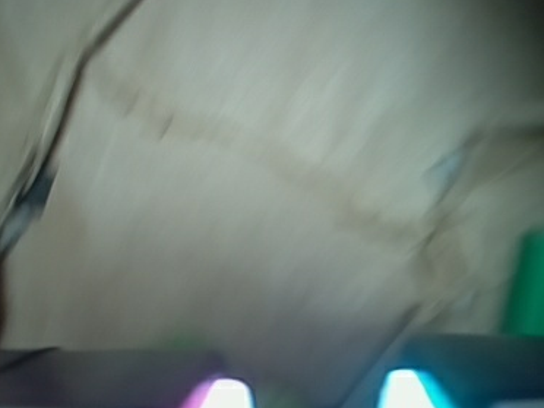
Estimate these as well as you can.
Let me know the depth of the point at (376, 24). 14.6 centimetres
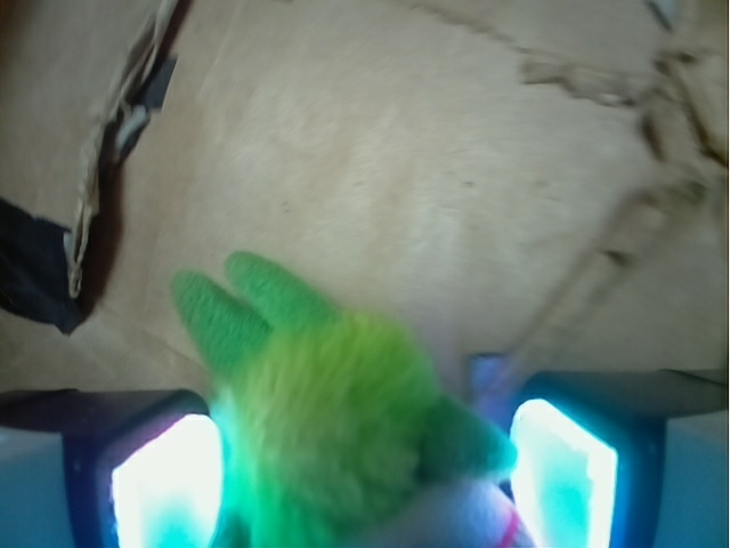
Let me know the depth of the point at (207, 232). 9.3 centimetres
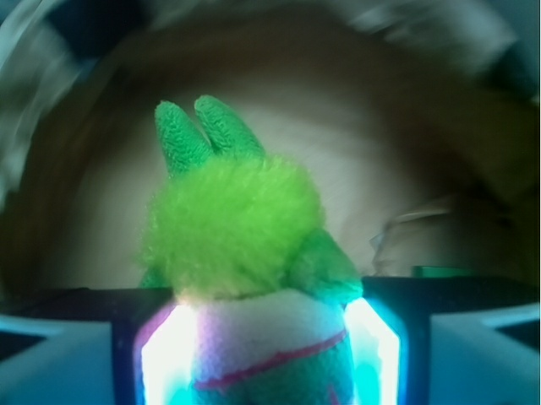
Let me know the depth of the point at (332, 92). 19.3 centimetres
